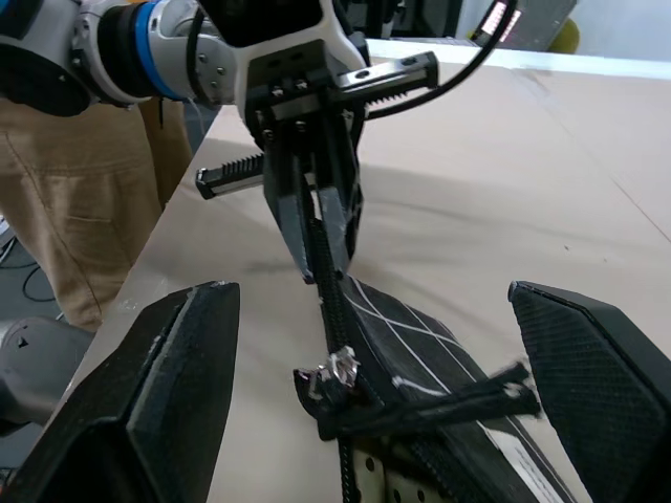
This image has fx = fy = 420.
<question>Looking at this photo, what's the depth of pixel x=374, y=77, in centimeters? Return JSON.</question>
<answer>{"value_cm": 17.6}</answer>
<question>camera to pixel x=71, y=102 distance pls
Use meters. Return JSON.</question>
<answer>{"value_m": 0.282}</answer>
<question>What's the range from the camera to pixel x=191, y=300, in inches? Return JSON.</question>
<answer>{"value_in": 3.0}</answer>
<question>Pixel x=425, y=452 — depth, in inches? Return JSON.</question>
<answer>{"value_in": 3.4}</answer>
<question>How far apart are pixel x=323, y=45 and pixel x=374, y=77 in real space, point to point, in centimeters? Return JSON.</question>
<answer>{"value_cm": 2.5}</answer>
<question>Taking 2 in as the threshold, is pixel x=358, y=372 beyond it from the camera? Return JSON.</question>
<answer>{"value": true}</answer>
